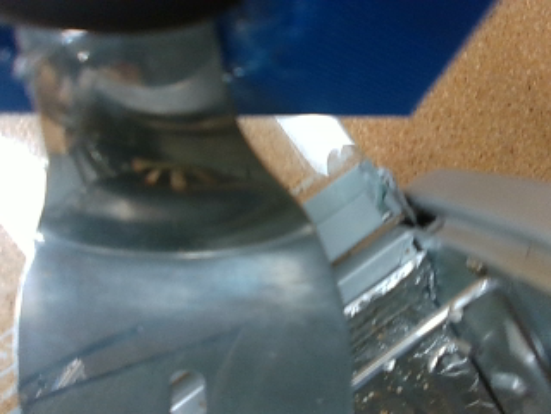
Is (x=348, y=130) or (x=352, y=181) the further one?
(x=348, y=130)

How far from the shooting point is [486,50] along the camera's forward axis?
0.27m

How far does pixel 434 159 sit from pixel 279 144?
82mm

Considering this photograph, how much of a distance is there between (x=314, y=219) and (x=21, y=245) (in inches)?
5.25

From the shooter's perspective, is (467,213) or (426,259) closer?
(467,213)

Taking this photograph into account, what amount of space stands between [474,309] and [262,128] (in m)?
0.14

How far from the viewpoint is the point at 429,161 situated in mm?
270

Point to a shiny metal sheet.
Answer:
(173,259)

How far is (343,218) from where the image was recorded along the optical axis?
188 mm

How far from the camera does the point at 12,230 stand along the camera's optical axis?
230 millimetres

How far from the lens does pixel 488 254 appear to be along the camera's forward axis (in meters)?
0.14

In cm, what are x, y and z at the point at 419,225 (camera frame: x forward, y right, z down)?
(18.1, 4.7, 0.7)

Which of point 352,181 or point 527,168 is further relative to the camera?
point 527,168

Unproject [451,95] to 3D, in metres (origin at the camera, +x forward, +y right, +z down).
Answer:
(0.270, 0.086, -0.055)

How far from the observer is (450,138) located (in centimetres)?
27.1

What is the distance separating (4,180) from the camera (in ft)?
0.75

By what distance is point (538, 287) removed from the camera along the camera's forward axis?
12.4cm

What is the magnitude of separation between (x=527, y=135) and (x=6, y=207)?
25.7cm
